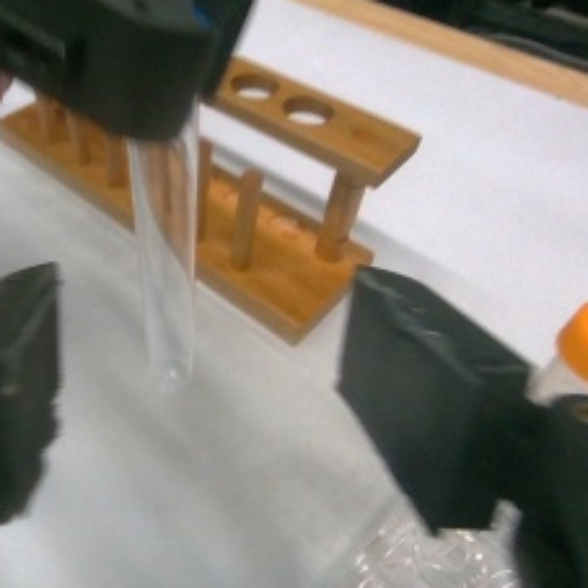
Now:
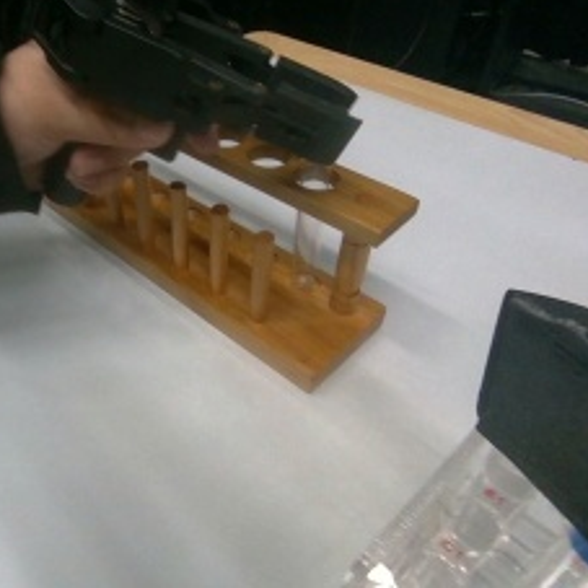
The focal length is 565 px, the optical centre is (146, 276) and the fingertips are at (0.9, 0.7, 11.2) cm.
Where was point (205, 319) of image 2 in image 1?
[184, 269]
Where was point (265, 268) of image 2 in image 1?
[250, 212]
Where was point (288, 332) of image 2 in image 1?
[273, 282]
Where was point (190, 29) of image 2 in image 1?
out of view
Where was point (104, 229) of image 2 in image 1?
[71, 170]
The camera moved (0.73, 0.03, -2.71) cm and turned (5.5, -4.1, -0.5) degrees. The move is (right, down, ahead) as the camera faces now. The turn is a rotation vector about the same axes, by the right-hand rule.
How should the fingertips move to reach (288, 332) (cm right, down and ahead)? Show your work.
Match in image 1: (273, 282)
Lens distortion: small
Without the rotation = (273, 282) rotated by (-5.5, 4.1, 0.5) degrees = (317, 338)
Shift in x = 317 − 288 = 29 px
Pixels from centre = 317 − 146 = 171 px
Depth = (focal length × move right − pixels from centre × move ahead) ÷ shift = (565 × 0.73 − 171 × (-2.71)) ÷ 29 = (412.45 − (-463.41)) ÷ 29 = 875.86 ÷ 29 = 30.2 cm
Right of the camera = (x − centre x) × depth ÷ focal length = (288 − 146) × 30.2 ÷ 565 = 7.6 cm
Down from the camera = (y − centre y) × depth ÷ focal length = (332 − 276) × 30.2 ÷ 565 = 3.0 cm
From the fingertips = (right, down, depth) − fingertips = (7.6, 3.0, 30.2) − (0.9, 0.7, 11.2) = (6.7, 2.3, 19.0) cm
Between the fingers? no
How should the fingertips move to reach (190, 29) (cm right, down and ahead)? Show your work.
Match in image 1: out of view, so can't triangulate
Depth ≈ 25.2 cm
Right of the camera = (x − centre x) × depth ÷ focal length = (190 − 146) × 25.2 ÷ 565 = 2.0 cm
Down from the camera = (y − centre y) × depth ÷ focal length = (29 − 276) × 25.2 ÷ 565 = -11.0 cm
From the fingertips = (right, down, depth) − fingertips = (2.0, -11.0, 25.2) − (0.9, 0.7, 11.2) = (1.1, -11.7, 14.0) cm
Between the fingers? no
